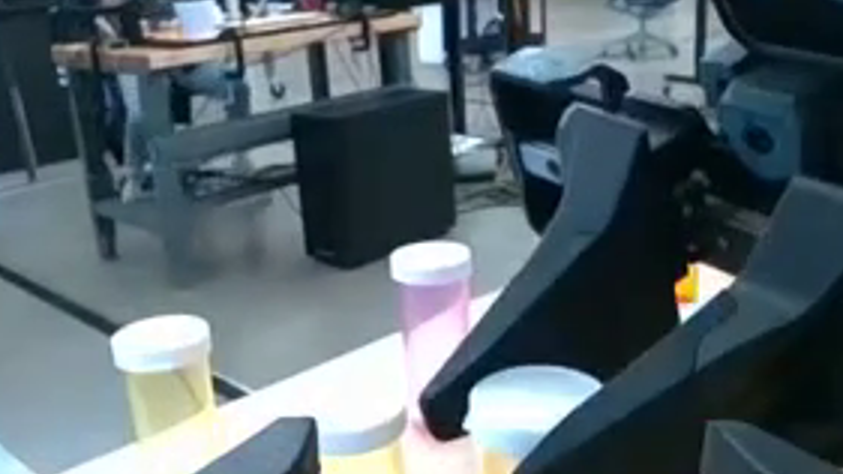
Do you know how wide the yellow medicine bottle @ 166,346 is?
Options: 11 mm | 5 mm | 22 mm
22 mm

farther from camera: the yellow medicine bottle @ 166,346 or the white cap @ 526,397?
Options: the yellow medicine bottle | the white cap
the yellow medicine bottle

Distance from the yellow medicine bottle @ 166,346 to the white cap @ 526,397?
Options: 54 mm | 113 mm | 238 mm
113 mm

